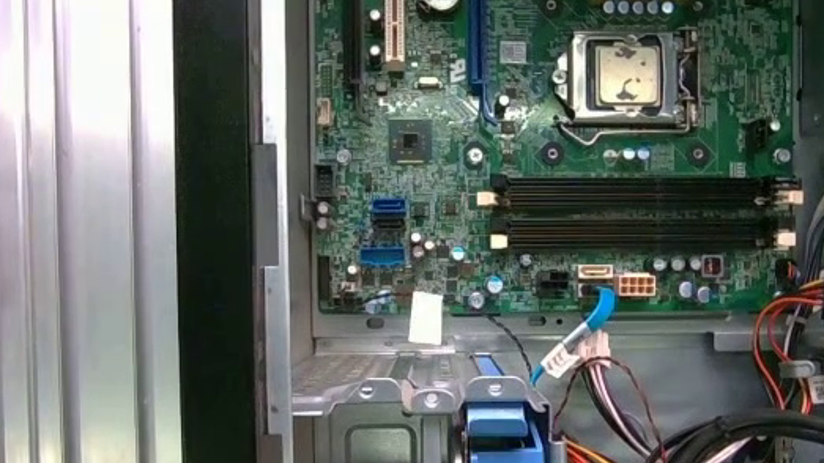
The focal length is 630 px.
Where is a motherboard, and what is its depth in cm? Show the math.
Pixel: (553, 112)
Edges: (315, 112), (791, 112)
Size in pixels = 791 − 315 = 476 px
True size ≈ 24.3 cm
Depth = focal length × true size ÷ size in pixels = 630 × 24.3 ÷ 476 = 32.2 cm
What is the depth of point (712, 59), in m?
0.316
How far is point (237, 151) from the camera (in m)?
0.158
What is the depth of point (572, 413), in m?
0.327
